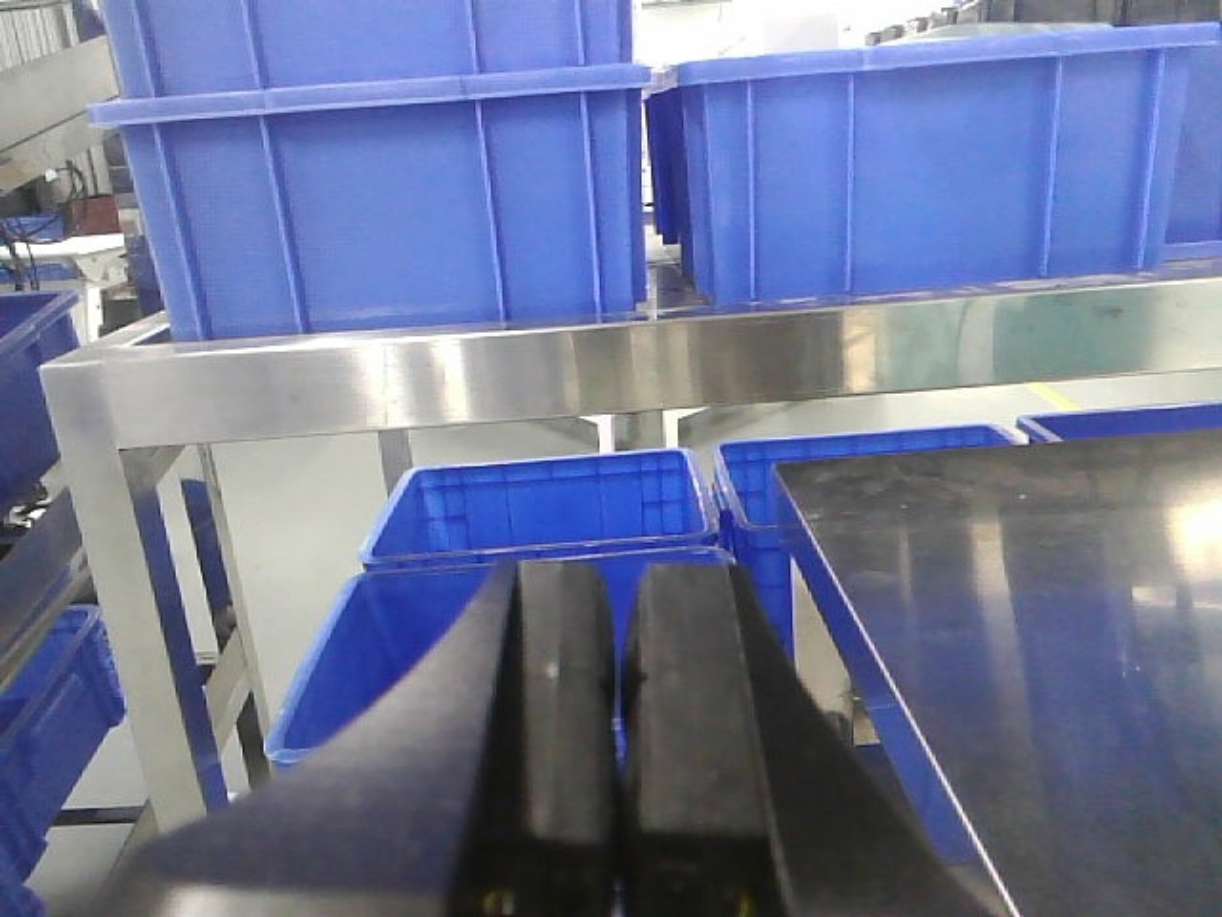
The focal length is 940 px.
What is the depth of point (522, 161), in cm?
61.4
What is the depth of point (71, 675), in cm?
120.9
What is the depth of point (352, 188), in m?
0.62
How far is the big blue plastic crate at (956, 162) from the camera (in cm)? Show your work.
Actual size ≈ 32.6 cm
Edge pixels: (688, 184), (1177, 144)
Size in pixels = √((1177 - 688)² + (184 - 144)²) = 491 px
Depth = focal length × actual size / size in pixels = 940 × 32.6 / 491 = 62.4 cm
